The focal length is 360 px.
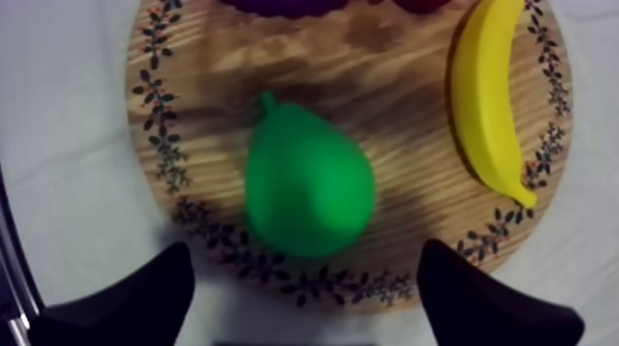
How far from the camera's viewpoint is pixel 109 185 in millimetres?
192

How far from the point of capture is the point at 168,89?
189mm

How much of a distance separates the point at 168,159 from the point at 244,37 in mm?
84

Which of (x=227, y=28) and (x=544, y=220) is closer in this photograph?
(x=227, y=28)

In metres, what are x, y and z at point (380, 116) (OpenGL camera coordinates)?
(0.035, 0.034, -0.205)

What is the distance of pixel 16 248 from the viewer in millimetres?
185

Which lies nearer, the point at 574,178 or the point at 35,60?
the point at 35,60

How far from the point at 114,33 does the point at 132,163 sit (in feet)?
0.283

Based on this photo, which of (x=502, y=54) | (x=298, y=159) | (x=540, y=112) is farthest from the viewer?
(x=540, y=112)

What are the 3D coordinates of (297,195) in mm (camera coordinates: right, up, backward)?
(-10, -9, -153)

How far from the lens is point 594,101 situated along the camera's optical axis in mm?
222

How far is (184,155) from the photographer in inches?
7.44

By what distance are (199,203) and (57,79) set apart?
0.135m

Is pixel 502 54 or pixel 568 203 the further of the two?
pixel 568 203

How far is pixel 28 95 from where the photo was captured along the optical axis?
184mm

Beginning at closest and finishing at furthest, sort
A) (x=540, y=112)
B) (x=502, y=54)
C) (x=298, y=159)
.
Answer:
(x=298, y=159), (x=502, y=54), (x=540, y=112)

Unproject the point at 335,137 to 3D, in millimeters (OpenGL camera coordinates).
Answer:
(7, 16, -158)

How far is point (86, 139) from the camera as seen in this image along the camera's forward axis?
19.0 cm

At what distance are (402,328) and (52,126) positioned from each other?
26.5 centimetres

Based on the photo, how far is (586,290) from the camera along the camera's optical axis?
225 mm

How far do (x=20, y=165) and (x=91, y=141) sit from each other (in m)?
0.067

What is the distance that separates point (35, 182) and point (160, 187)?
4.10 inches

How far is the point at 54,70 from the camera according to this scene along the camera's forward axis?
18.5 centimetres
